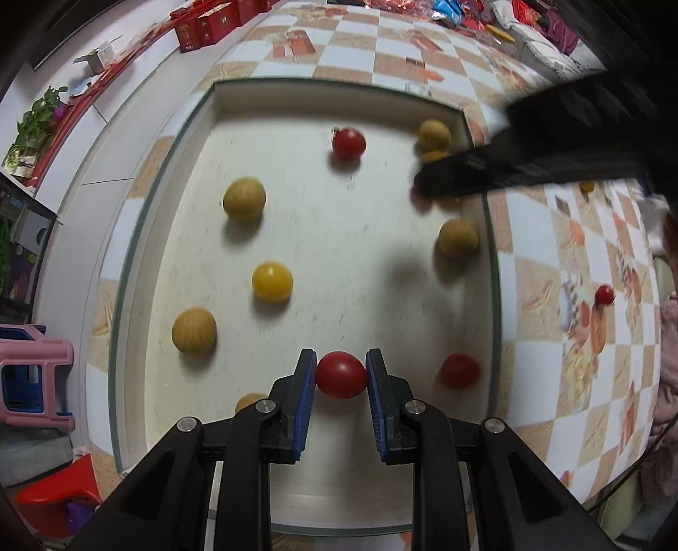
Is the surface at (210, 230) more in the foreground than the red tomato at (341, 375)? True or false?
false
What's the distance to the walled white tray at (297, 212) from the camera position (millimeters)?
The range from the camera to the walled white tray at (297, 212) is 157 mm.
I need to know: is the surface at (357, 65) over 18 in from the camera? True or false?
false
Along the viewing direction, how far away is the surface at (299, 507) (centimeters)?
The z-distance from the camera to the surface at (299, 507) is 11.5 cm.
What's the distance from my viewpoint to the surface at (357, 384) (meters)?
In this image, the depth of the surface at (357, 384) is roughly 0.109 m.
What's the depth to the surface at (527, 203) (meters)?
The surface at (527, 203) has a depth from the camera of 0.187 m.
